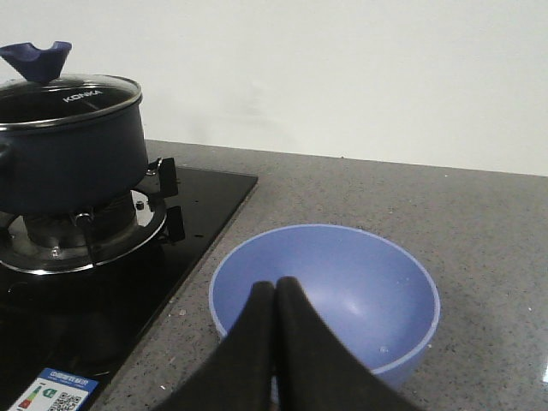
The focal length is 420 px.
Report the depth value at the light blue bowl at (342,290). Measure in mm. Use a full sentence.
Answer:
The camera is separated from the light blue bowl at (342,290) by 350 mm.
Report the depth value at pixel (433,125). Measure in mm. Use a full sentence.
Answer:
The camera is separated from pixel (433,125) by 603 mm.
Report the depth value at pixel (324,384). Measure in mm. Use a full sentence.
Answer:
The camera is separated from pixel (324,384) by 67 mm.
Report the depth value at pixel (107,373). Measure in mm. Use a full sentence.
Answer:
The camera is separated from pixel (107,373) by 303 mm.
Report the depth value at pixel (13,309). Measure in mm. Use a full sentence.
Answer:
The camera is separated from pixel (13,309) by 362 mm.
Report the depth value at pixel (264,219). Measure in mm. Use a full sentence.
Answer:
The camera is separated from pixel (264,219) by 493 mm.
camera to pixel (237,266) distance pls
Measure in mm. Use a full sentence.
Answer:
Pixel (237,266) has a depth from the camera of 316 mm.
